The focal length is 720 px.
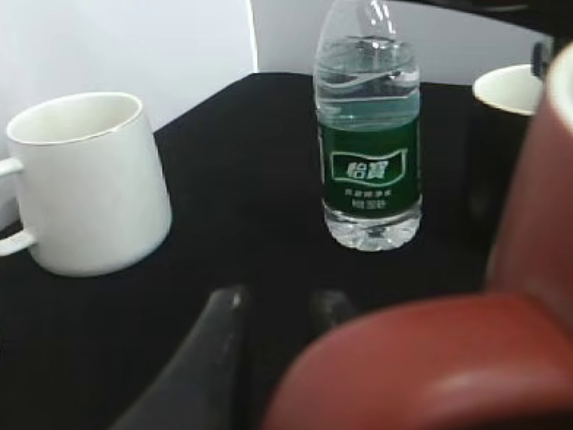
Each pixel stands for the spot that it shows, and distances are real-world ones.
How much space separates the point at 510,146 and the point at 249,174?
209 mm

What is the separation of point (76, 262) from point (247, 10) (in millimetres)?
413

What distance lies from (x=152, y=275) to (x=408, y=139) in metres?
0.171

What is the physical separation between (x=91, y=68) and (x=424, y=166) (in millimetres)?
270

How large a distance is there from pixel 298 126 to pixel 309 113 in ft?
0.101

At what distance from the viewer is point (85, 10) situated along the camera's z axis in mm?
543

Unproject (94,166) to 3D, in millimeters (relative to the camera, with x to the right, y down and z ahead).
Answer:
(-112, -28, 413)

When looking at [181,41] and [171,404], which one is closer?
[171,404]

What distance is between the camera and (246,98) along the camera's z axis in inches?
27.39

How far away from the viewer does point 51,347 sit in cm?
38.2

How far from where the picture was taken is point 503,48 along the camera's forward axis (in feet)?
2.206

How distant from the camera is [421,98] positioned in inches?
26.13

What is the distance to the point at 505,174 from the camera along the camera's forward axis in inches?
16.26

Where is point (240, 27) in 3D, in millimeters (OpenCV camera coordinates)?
(-48, -198, 743)

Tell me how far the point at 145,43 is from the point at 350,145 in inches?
11.25

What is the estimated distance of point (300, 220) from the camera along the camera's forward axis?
47.8 centimetres

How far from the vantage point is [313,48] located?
740 mm

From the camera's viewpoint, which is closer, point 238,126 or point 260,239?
point 260,239

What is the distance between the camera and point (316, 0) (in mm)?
717

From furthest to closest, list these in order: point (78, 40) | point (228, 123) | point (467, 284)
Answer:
point (228, 123) → point (78, 40) → point (467, 284)

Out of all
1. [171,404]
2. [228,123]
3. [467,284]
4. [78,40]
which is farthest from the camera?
[228,123]

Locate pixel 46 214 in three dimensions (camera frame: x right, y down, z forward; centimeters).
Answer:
(-14.2, 0.0, 42.3)
